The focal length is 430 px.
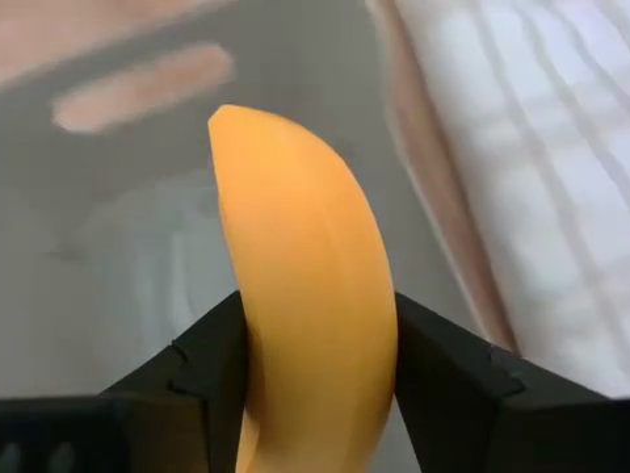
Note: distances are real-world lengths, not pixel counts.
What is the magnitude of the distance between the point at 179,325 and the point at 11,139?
0.120 metres

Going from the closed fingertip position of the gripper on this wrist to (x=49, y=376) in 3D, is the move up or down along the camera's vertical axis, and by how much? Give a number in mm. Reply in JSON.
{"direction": "down", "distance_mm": 38}

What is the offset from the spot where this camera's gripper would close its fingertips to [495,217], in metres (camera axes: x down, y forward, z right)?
(-0.027, 0.046, 0.062)

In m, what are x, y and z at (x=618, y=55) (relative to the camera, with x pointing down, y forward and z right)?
(-0.071, 0.176, 0.119)

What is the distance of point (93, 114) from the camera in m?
0.190

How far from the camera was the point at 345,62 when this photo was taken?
0.634 feet

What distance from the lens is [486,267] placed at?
0.171m

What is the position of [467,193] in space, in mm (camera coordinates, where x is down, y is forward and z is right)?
(-16, 163, 57)

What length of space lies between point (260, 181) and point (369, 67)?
0.132 m

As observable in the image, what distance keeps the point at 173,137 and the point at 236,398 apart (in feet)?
0.459

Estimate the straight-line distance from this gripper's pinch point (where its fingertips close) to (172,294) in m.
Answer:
0.088

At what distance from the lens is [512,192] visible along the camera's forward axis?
0.153 m

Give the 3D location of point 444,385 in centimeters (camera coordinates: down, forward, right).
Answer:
(2.6, 7.5, 2.2)

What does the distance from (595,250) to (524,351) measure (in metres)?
0.043

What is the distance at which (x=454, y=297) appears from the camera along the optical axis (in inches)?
6.68

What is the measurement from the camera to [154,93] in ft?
0.628

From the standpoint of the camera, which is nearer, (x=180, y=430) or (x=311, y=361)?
(x=180, y=430)

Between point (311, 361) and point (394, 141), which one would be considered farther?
point (394, 141)

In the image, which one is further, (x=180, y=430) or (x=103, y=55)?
(x=103, y=55)

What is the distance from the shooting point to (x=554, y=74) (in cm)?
17.0

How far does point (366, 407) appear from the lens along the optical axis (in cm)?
8.1

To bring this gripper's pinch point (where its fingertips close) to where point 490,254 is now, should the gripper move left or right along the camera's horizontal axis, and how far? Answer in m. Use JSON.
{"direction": "right", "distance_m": 0.061}

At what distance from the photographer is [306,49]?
0.638 feet

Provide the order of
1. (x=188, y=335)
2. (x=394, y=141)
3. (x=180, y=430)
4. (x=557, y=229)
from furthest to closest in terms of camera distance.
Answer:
1. (x=394, y=141)
2. (x=557, y=229)
3. (x=188, y=335)
4. (x=180, y=430)

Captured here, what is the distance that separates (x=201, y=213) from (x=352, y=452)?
4.80 inches

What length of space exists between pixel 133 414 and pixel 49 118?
201mm

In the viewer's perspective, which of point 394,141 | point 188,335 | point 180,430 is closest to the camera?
point 180,430
